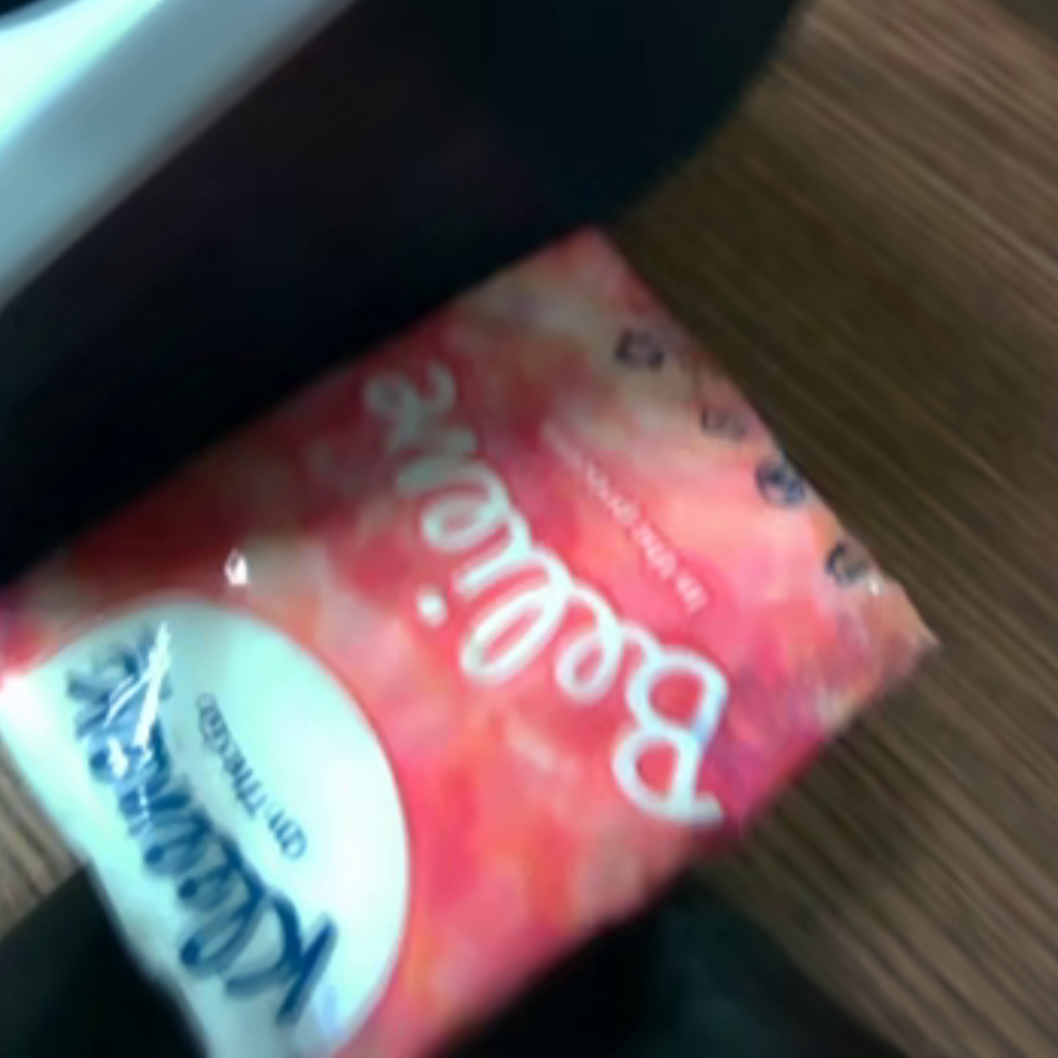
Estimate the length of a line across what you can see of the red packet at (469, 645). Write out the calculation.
Real size ≈ 6.2 cm
Opposite edges: (107, 897), (772, 436)
Size in the image = √((772 − 107)² + (897 − 436)²) = 809 px
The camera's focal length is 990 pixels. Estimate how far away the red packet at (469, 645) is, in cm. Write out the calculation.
Depth = focal length × real size / size in the image = 990 × 6.2 / 809 = 7.6 cm
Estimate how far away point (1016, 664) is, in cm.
11.0
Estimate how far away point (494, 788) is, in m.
0.069
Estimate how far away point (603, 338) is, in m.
0.084
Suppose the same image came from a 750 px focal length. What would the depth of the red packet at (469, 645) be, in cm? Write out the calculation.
Depth = focal length × real size / size in the image = 750 × 6.2 / 809 = 5.7 cm
